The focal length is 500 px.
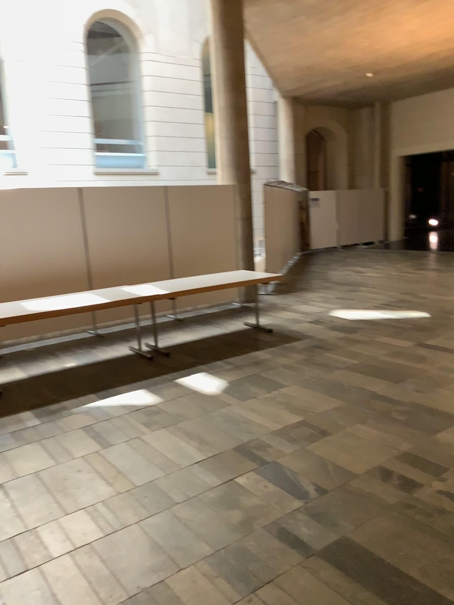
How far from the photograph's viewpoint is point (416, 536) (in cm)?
235

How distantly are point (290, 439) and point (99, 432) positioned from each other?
1395 millimetres

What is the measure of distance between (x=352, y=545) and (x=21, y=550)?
5.13ft

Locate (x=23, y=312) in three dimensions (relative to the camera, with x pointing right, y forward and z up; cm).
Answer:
(-187, 463, -15)

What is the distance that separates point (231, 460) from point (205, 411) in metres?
0.83

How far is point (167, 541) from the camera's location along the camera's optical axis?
2.42m

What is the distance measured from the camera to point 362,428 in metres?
3.48

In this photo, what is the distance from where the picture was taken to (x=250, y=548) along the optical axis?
7.65ft

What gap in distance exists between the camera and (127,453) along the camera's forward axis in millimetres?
3320

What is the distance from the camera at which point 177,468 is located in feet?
10.2

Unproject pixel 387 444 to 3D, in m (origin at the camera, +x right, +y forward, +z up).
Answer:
(1.04, 3.22, -0.95)

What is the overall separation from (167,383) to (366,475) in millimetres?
2262

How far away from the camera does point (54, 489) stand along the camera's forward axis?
116 inches

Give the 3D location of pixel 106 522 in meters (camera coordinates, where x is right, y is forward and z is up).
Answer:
(-0.62, 2.59, -1.17)

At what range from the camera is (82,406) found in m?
4.20

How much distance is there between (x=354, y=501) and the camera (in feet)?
8.67
